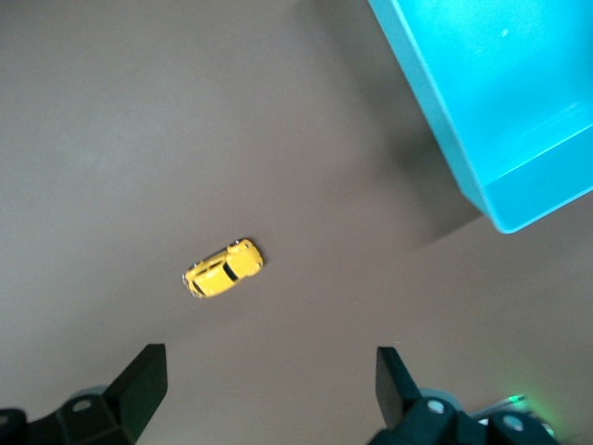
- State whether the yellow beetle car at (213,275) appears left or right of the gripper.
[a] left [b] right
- [a] left
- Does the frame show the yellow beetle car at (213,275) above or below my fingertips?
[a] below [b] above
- [b] above
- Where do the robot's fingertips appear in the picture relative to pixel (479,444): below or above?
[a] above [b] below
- [a] above
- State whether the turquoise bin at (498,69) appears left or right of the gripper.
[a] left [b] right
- [b] right
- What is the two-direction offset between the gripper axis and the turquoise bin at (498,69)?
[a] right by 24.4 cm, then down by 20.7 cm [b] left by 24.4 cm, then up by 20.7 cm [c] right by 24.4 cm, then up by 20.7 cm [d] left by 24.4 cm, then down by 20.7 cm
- [c] right by 24.4 cm, then up by 20.7 cm
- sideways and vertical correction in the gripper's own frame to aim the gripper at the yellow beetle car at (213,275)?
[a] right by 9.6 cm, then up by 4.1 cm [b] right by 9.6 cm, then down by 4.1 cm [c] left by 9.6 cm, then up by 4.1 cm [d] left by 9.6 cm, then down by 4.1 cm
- [d] left by 9.6 cm, then down by 4.1 cm
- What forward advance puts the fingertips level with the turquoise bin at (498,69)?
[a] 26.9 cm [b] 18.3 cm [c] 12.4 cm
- [a] 26.9 cm
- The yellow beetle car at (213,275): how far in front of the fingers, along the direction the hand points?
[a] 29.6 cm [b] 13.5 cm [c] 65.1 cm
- [a] 29.6 cm
